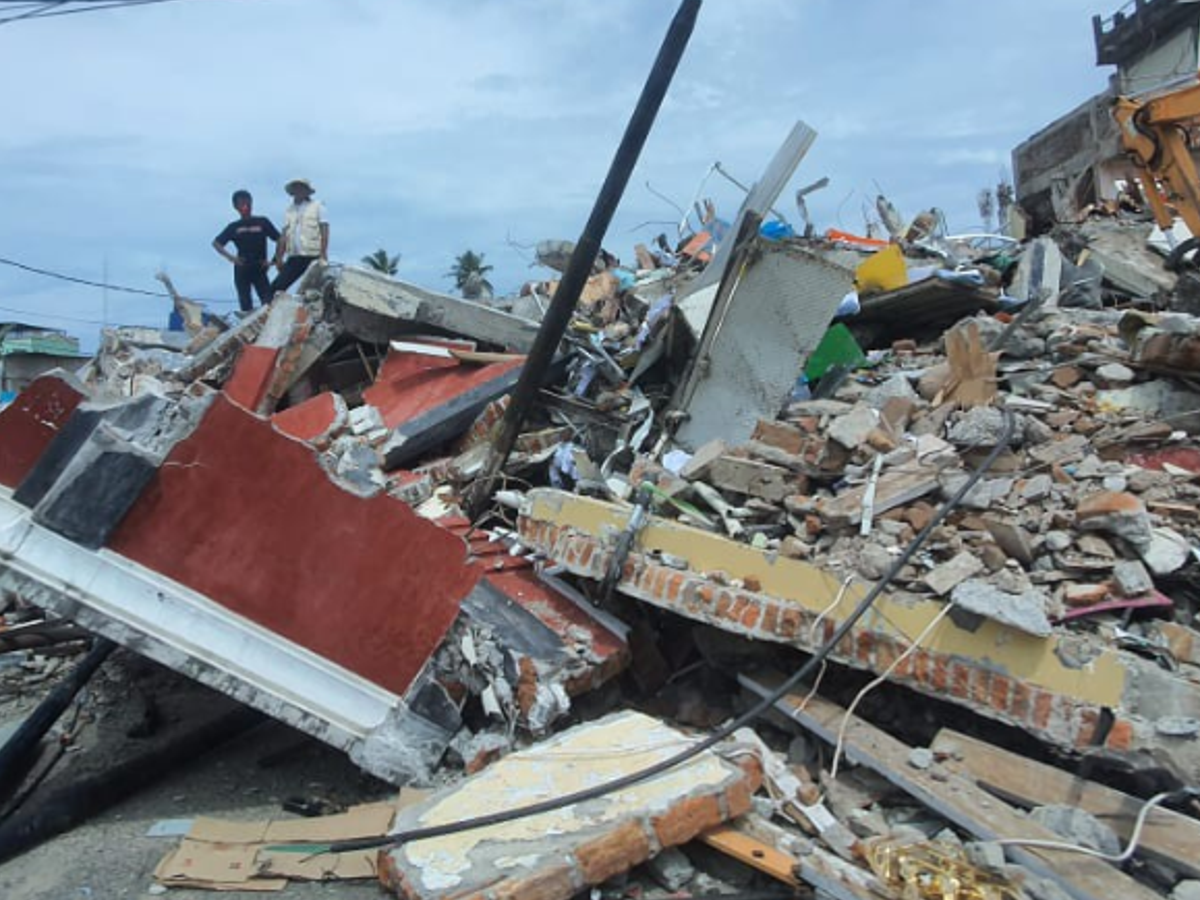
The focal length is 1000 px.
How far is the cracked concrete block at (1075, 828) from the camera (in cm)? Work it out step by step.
Opposite edges: (1029, 811), (1122, 849)
Real span ≈ 27.5 cm
Apparent span = √((1122 - 1029)² + (849 - 811)²) = 100 px
Depth = focal length × real span / apparent span = 1000 × 27.5 / 100 = 275.0 cm
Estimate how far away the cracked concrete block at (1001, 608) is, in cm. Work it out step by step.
Opposite edges: (950, 593), (1053, 627)
Real span ≈ 33.7 cm
Apparent span = √((1053 - 950)² + (627 - 593)²) = 108 px
Depth = focal length × real span / apparent span = 1000 × 33.7 / 108 = 312.0 cm
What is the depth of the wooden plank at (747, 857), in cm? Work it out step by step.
Opposite edges: (704, 835), (801, 881)
Real span ≈ 30.0 cm
Apparent span = √((801 - 704)² + (881 - 835)²) = 107 px
Depth = focal length × real span / apparent span = 1000 × 30.0 / 107 = 280.4 cm
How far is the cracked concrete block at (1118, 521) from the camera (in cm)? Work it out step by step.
Opposite edges: (1077, 505), (1151, 537)
Real span ≈ 29.2 cm
Apparent span = √((1151 - 1077)² + (537 - 505)²) = 81 px
Depth = focal length × real span / apparent span = 1000 × 29.2 / 81 = 360.5 cm
